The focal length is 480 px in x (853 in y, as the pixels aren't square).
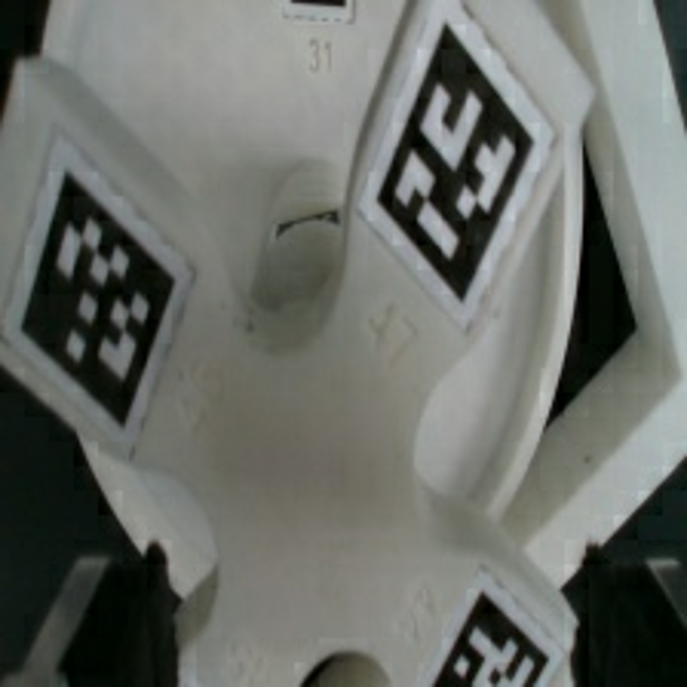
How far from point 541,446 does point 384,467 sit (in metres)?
0.15

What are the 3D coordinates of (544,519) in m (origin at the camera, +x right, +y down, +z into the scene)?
(0.083, 0.043, 0.206)

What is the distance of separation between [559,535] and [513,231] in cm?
14.6

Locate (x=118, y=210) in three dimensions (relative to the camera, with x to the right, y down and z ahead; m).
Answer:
(-0.039, -0.012, 0.083)

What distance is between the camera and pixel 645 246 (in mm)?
183

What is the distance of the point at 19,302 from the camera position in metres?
0.09

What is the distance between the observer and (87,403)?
0.297 feet

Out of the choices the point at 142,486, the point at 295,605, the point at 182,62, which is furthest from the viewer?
the point at 142,486

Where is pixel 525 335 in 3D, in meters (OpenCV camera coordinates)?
(0.077, -0.001, 0.210)

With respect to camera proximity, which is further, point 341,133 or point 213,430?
point 341,133

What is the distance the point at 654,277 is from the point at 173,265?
0.18 metres

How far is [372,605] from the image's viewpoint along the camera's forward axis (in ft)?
0.33

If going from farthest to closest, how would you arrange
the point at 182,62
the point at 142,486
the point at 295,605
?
the point at 142,486 → the point at 182,62 → the point at 295,605

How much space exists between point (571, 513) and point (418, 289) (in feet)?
0.49

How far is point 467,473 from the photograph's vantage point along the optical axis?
224mm

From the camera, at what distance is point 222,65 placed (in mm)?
181

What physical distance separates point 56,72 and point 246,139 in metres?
0.11

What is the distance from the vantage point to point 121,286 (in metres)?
0.09

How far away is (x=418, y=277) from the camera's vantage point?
0.286 feet

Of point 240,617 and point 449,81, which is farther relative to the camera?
point 240,617

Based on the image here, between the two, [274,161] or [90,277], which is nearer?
[90,277]

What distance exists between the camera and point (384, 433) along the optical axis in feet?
0.31

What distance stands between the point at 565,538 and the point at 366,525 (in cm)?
14.3
